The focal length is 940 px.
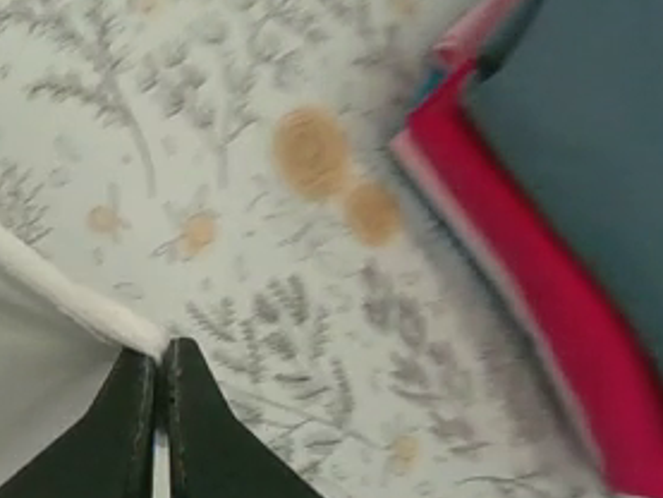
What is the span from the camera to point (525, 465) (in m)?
0.472

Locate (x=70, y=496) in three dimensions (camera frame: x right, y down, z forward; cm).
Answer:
(-2.4, 2.2, 8.3)

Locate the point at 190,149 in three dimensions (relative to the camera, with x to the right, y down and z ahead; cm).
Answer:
(-5.7, -4.0, 37.3)

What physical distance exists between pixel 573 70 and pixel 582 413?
0.155 meters

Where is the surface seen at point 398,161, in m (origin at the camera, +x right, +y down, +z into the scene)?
(0.029, -0.040, 0.439)

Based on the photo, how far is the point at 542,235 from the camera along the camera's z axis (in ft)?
1.301

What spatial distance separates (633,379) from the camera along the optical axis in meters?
0.424

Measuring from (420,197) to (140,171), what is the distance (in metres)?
0.142

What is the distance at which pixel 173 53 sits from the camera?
1.218 feet

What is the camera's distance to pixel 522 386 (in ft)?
1.560

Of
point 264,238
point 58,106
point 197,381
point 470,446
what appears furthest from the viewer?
point 470,446

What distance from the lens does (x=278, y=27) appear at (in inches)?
15.89

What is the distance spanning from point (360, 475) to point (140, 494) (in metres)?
0.334

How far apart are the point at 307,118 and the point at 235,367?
11.2cm

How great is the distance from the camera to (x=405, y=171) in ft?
1.445

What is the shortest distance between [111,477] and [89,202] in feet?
0.882

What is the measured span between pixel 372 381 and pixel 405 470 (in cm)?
4.3

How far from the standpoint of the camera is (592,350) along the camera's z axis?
1.371 feet

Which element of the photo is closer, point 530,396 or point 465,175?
point 465,175

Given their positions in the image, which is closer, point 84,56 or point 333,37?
point 84,56

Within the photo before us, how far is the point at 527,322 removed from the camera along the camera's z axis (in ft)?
1.420

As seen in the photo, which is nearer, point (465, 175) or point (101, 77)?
point (101, 77)

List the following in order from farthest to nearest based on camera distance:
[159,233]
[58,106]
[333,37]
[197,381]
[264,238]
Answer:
[333,37]
[264,238]
[159,233]
[58,106]
[197,381]
